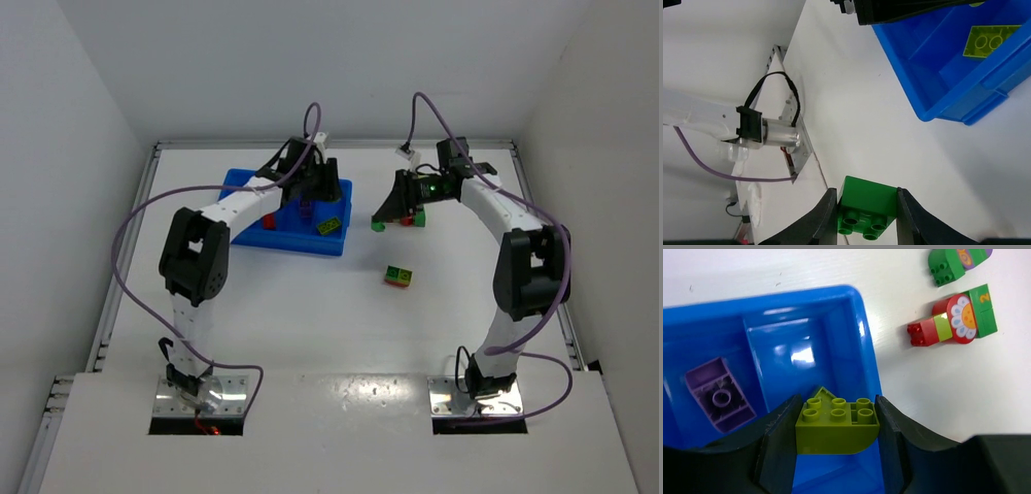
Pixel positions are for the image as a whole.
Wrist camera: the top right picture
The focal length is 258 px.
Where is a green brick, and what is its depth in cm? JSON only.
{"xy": [867, 200], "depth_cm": 14.0}
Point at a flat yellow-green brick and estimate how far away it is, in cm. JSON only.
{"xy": [990, 37], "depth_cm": 26.0}
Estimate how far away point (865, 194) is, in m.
0.14
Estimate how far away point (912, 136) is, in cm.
36.6
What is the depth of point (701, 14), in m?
0.67
